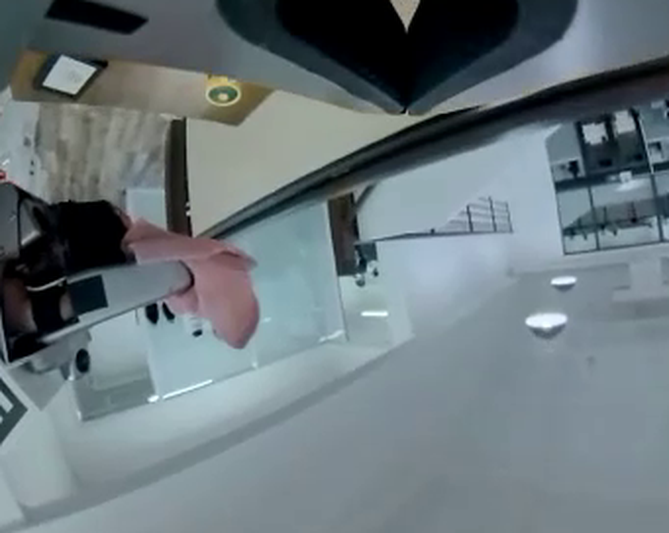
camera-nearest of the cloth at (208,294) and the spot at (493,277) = cloth at (208,294)
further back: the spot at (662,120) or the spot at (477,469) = spot at (662,120)
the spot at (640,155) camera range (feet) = 12.1
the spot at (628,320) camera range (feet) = 11.0
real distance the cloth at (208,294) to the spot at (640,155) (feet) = 24.2
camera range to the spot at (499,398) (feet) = 11.1
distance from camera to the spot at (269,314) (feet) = 13.6
